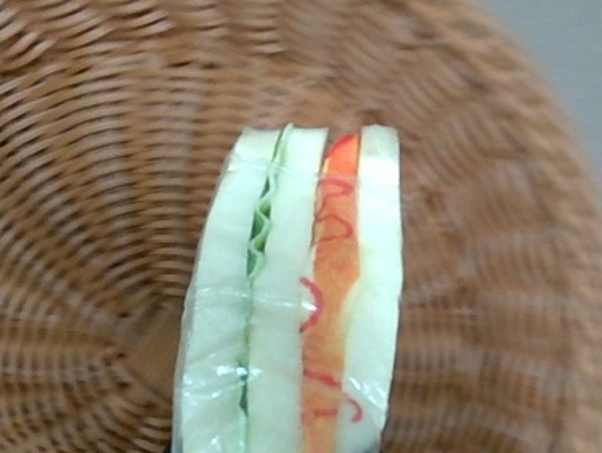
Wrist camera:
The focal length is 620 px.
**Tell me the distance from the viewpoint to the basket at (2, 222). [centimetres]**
22.5 cm

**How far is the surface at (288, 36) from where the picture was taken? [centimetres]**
21.0 cm

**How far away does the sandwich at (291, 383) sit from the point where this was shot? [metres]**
0.127 m

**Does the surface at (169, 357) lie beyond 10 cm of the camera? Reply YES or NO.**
YES

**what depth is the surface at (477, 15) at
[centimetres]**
18.2 cm

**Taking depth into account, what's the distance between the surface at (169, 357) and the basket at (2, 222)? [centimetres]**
7.6 cm

